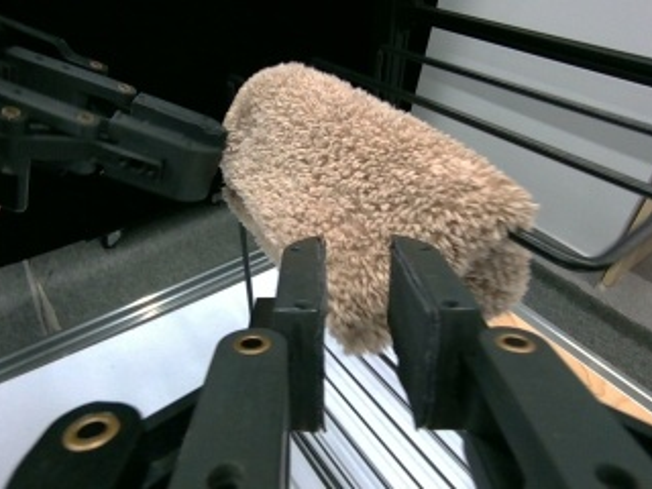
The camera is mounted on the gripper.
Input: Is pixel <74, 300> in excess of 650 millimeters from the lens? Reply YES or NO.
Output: YES
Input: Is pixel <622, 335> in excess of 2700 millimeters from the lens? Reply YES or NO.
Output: NO
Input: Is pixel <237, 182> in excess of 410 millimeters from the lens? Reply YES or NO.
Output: NO
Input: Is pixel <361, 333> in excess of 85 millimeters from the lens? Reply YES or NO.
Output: YES
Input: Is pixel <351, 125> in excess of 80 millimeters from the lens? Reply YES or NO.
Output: YES
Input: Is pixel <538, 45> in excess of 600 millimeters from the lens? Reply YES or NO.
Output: YES
